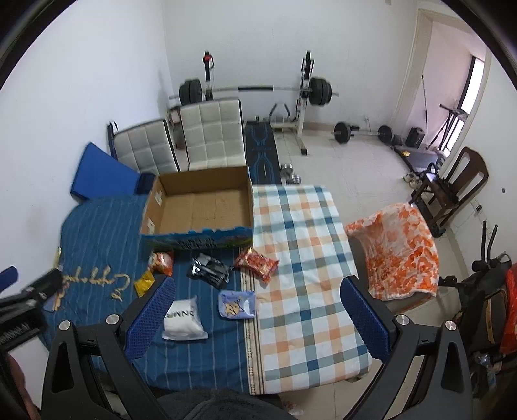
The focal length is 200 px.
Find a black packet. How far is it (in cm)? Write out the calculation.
Position in the image: (209, 269)
Endpoints: (205, 282), (215, 258)
Size in pixels = √((215 - 205)² + (282 - 258)²) = 26 px
True size ≈ 7.4 cm
Depth = focal length × true size / size in pixels = 200 × 7.4 / 26 = 56.9 cm
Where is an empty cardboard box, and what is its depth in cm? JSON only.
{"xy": [200, 207], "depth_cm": 67.6}
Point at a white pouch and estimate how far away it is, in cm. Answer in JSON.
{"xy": [182, 318], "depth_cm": 42.5}
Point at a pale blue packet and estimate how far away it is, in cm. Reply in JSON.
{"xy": [237, 304], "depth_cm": 46.5}
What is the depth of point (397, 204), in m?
0.61
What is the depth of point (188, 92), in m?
1.48
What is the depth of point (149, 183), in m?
1.07
